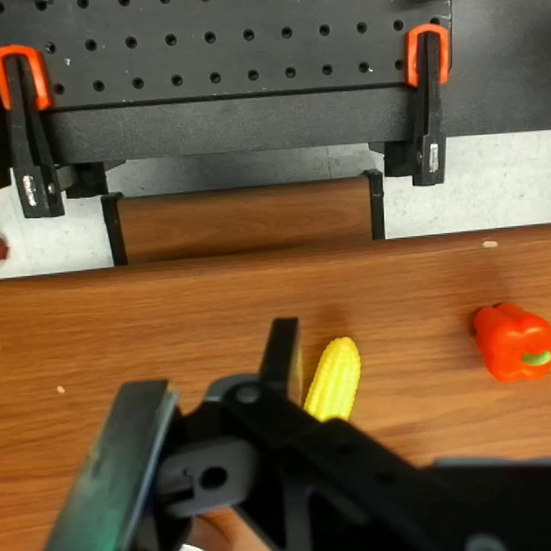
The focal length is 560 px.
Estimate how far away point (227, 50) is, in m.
0.377
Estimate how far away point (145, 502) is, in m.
0.086
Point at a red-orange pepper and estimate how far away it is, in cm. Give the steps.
Position in the image: (516, 335)
Edge pixels: (511, 304), (518, 379)
Size in the image = sqrt((518 - 511)**2 + (379 - 304)**2) = 75 px
Actual size ~ 5.5 cm
Depth = focal length * actual size / size in the image = 560 * 5.5 / 75 = 41.1 cm
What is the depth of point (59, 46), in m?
0.360
